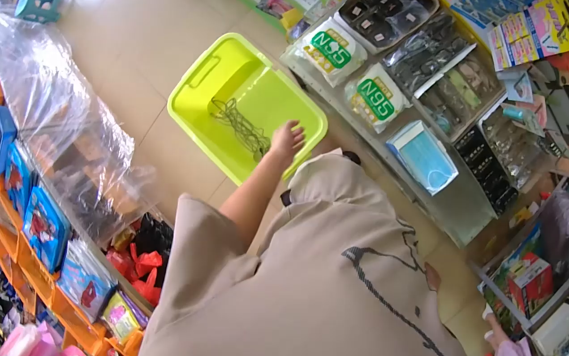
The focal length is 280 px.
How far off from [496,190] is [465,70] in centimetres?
36.1

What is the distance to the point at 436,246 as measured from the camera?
5.094 feet

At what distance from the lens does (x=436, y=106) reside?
64.8 centimetres

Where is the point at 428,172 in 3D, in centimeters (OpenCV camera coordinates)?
(37.4, -2.2, 65.3)

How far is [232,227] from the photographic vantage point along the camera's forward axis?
428 millimetres

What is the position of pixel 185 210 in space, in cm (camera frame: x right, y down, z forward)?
(-13.4, 4.1, 35.5)

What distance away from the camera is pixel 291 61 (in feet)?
2.308

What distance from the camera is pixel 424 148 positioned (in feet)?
2.127

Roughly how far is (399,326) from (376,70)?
0.580 m

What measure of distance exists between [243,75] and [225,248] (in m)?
0.902

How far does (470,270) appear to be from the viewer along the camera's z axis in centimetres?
152.2

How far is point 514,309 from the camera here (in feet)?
3.194

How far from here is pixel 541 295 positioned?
107.6 cm

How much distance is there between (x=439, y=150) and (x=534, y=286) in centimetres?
136.8

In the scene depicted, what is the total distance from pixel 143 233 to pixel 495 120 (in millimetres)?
1745

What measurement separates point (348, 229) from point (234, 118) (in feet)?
2.993

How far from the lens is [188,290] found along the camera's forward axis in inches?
8.93

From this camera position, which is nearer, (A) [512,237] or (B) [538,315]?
(B) [538,315]

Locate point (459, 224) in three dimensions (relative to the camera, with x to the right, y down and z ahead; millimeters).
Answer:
(531, 130, 711)
